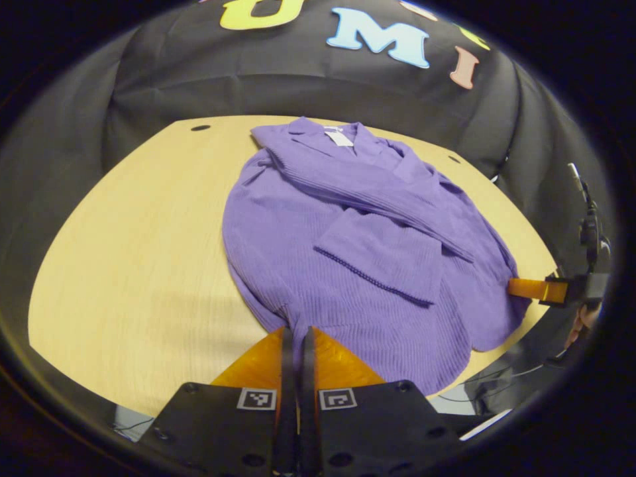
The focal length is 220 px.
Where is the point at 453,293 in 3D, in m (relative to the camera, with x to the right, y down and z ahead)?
(0.152, 0.067, 0.194)

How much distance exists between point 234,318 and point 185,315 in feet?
0.147

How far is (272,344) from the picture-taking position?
0.111 metres

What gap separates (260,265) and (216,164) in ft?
0.889

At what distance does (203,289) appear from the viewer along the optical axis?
163mm

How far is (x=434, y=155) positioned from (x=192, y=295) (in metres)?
0.836

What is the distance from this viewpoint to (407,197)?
280mm

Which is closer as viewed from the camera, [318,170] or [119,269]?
[119,269]

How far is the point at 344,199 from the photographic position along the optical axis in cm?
26.3

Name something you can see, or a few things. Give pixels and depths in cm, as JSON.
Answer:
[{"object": "pale wooden bench", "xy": [139, 265], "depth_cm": 16.3}, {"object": "purple ribbed knit garment", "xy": [338, 238], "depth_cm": 22.1}, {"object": "black cloth wall", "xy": [285, 86], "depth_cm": 57.9}]

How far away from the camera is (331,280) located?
0.607ft

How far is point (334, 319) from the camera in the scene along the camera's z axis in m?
0.156

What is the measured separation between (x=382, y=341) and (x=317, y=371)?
0.267 ft

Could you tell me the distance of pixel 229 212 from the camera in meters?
0.223

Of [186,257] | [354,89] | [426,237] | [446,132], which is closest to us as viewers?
[186,257]

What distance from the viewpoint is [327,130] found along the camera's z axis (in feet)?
1.765

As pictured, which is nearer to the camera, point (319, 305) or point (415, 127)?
point (319, 305)

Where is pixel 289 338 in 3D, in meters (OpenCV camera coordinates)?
(-0.016, 0.072, 0.119)
